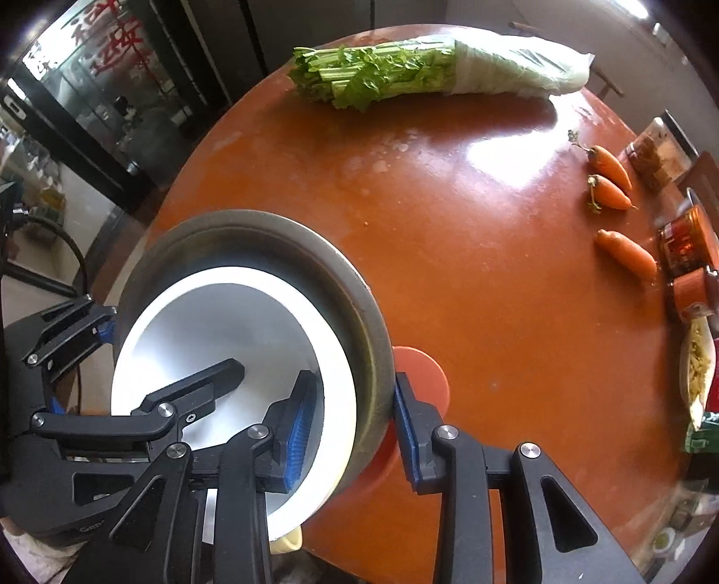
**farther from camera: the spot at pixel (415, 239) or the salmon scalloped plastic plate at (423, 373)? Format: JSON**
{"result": "spot at pixel (415, 239)"}

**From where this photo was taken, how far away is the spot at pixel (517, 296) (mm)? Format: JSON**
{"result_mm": 191}

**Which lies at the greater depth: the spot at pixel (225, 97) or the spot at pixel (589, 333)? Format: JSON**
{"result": "spot at pixel (225, 97)"}

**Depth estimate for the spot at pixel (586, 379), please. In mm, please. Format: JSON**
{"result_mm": 175}

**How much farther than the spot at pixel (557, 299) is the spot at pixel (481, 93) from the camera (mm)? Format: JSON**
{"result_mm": 51}

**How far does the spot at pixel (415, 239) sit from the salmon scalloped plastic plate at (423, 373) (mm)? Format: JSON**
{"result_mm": 120}

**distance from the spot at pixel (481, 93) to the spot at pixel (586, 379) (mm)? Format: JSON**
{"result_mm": 340}

